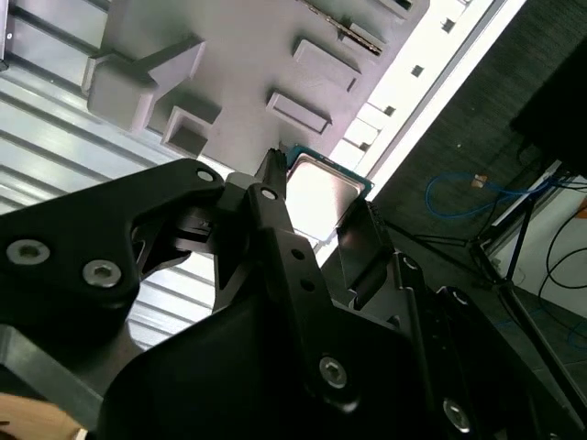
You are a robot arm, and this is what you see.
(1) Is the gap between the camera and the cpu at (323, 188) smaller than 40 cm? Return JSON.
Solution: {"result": true}
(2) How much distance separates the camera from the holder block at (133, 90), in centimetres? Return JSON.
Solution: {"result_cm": 18.1}
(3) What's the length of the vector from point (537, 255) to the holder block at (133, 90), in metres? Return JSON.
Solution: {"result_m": 1.493}
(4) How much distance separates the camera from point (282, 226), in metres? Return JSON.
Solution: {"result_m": 0.099}
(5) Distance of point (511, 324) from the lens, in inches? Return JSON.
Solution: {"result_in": 66.3}
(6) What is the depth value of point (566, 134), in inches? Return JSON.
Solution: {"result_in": 39.4}
